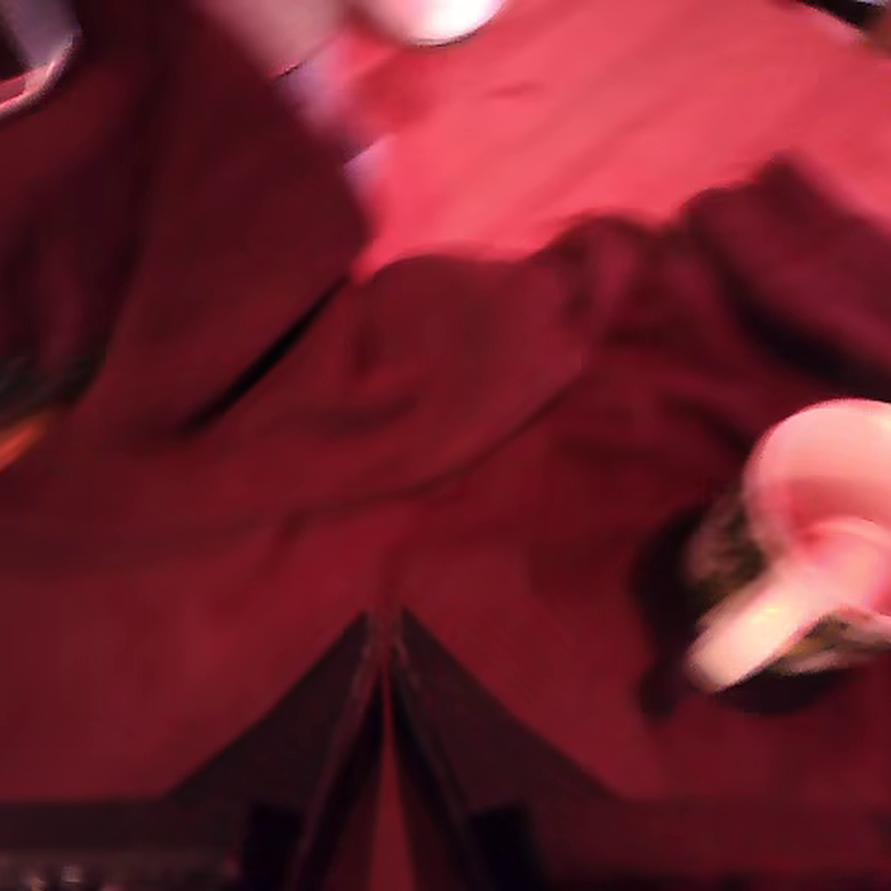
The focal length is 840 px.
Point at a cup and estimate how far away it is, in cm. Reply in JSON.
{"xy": [836, 539], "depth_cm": 32.0}
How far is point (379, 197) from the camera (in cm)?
44.0
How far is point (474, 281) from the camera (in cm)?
35.4
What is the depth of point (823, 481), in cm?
31.4
